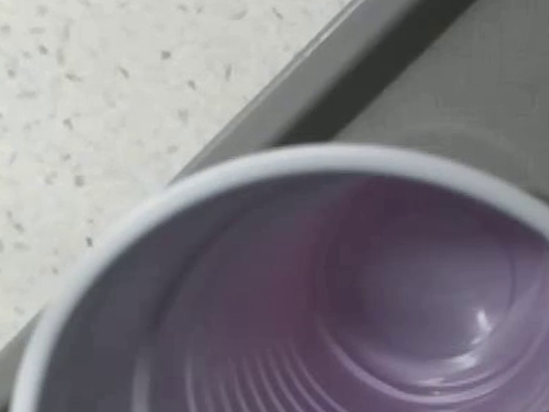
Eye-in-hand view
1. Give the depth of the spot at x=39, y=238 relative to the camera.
It's roughly 29.1 cm from the lens.
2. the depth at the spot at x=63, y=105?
It's about 28.2 cm away.
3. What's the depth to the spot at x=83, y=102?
I'd estimate 28.1 cm.
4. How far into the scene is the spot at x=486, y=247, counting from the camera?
It's roughly 23.8 cm from the lens.
